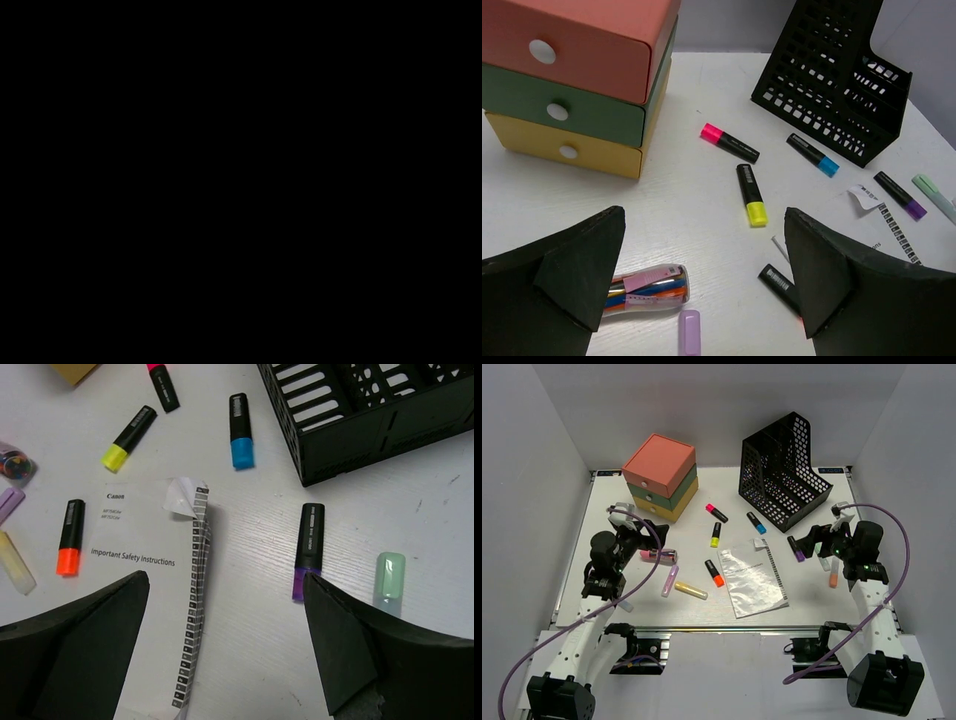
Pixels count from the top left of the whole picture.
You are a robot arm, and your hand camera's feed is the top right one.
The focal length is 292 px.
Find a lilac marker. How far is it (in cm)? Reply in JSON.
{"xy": [690, 330], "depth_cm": 31.8}
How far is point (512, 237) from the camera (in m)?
0.34
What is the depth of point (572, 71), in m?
0.27
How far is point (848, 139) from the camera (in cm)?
53.5
